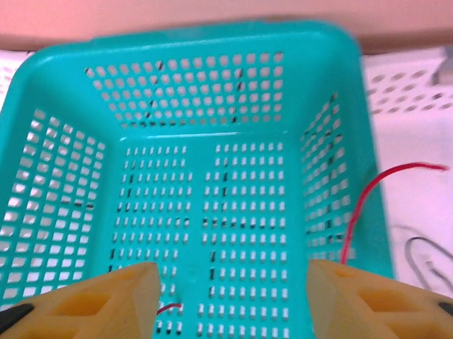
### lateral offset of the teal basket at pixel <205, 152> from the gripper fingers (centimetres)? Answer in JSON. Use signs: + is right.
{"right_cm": -2.4}

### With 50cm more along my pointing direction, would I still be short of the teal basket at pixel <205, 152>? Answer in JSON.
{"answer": false}

